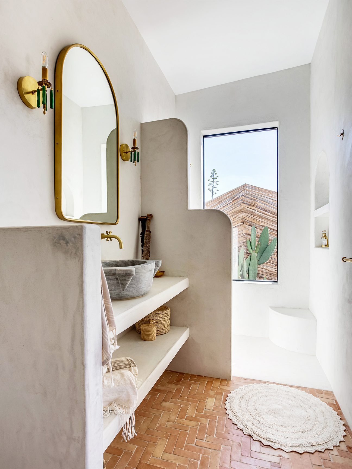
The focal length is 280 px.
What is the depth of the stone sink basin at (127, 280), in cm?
134.1
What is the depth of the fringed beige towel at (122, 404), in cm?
109.8
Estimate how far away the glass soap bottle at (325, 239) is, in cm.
252.3
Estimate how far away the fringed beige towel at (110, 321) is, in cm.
93.3
